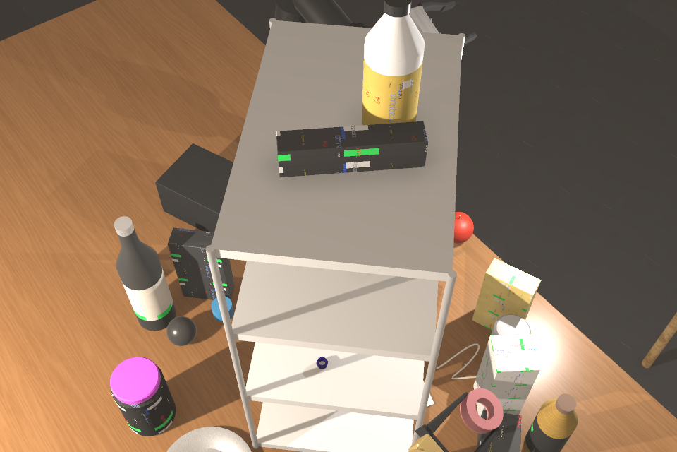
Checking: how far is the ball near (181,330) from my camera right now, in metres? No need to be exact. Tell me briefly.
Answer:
Roughly 1.4 m from the viewpoint.
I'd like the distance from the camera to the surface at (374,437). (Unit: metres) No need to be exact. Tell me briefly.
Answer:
Approximately 1.3 m.
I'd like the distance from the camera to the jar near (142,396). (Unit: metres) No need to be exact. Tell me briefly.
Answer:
Looks like 1.3 m.
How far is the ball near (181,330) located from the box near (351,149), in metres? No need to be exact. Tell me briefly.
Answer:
Somewhere around 0.7 m.
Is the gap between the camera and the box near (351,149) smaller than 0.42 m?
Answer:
nope
